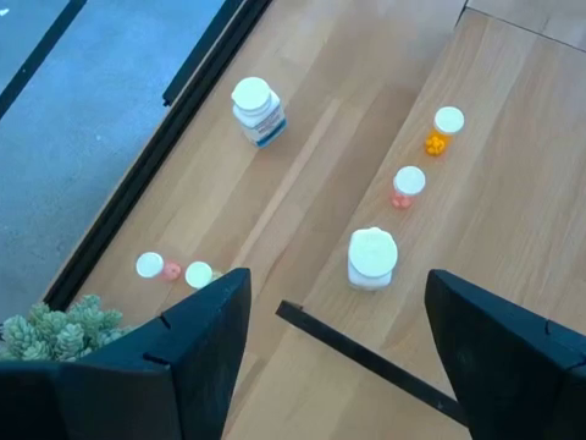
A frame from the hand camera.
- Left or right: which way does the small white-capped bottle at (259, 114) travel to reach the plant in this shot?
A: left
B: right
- A
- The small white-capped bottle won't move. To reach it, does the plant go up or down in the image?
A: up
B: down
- A
